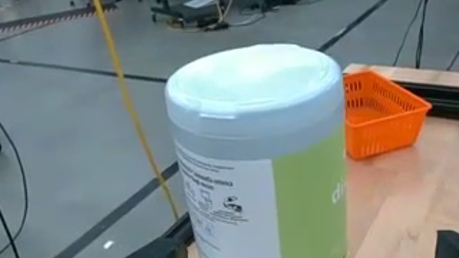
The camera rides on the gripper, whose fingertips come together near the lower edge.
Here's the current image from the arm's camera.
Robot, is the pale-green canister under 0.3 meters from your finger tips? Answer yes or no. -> yes
